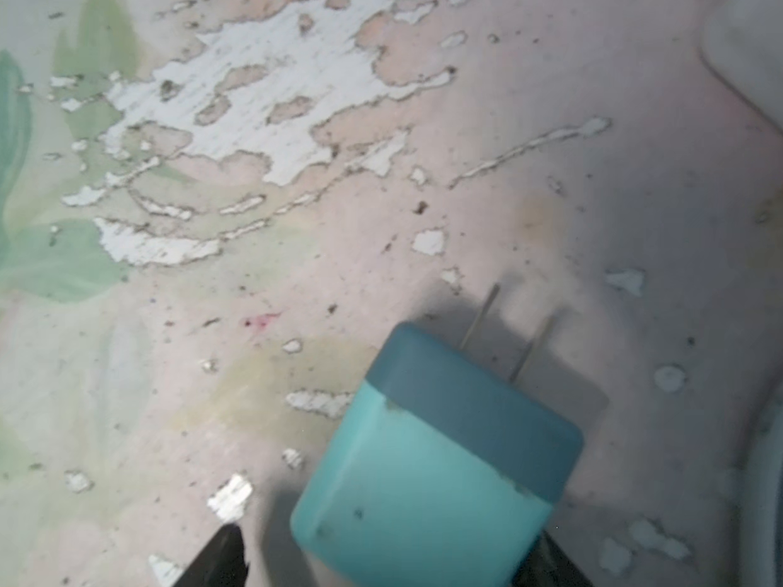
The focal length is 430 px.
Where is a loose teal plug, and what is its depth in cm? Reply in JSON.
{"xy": [437, 480], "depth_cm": 7.7}
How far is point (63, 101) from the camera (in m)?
0.119
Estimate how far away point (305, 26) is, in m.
0.114
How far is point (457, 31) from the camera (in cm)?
11.1
